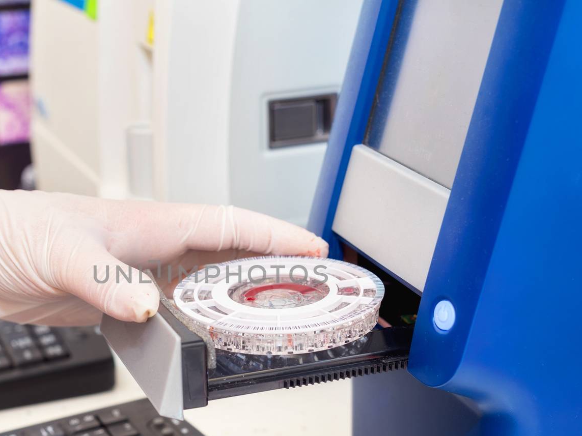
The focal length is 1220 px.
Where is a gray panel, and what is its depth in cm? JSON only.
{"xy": [150, 359], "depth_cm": 42.9}
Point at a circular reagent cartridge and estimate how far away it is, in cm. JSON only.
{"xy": [281, 303], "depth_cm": 45.3}
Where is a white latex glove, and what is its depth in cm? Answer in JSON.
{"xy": [29, 248], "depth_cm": 52.2}
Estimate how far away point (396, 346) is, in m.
0.433
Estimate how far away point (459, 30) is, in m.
0.442
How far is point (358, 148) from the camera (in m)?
0.495
